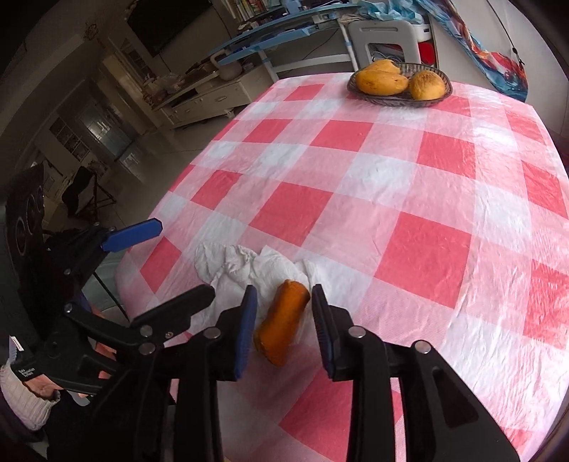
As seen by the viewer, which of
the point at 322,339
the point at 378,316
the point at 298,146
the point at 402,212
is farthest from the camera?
the point at 298,146

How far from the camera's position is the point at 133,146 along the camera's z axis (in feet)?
10.666

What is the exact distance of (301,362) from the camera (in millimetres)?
113

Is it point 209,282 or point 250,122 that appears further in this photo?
point 250,122

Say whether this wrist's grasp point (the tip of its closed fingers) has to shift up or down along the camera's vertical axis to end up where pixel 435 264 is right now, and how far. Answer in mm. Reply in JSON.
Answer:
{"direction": "up", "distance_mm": 21}

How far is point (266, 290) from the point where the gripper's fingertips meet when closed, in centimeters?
1.7

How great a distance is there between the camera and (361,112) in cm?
21.5

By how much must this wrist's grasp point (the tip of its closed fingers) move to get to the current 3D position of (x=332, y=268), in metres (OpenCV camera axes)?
(0.030, -0.017, 0.009)

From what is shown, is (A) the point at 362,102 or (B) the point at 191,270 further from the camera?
(A) the point at 362,102

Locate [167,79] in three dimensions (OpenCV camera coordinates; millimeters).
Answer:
(-1183, -1614, 1535)

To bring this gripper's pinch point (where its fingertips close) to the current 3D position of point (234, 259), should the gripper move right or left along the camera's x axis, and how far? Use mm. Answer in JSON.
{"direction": "left", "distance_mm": 39}

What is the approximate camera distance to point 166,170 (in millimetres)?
1572

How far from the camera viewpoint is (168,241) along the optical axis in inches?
8.88

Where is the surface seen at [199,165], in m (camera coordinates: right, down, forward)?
(-0.124, -0.108, 0.292)

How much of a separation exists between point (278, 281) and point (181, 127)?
105.28 inches

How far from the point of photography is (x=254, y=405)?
0.346 feet

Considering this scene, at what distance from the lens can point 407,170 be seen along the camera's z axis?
0.153 metres

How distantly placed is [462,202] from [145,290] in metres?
0.302

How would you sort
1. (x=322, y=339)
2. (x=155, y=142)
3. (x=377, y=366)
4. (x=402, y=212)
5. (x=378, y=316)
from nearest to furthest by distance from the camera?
(x=377, y=366) → (x=322, y=339) → (x=378, y=316) → (x=402, y=212) → (x=155, y=142)

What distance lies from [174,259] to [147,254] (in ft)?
0.199

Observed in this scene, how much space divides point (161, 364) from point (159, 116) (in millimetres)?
2914

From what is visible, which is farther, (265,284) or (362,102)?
(362,102)

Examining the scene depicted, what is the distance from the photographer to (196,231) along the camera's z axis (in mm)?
213

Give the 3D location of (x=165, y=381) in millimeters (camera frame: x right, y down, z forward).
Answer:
(-46, 55, 61)

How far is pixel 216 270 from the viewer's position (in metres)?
0.170

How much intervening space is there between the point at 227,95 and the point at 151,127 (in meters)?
2.988

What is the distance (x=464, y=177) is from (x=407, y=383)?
157mm
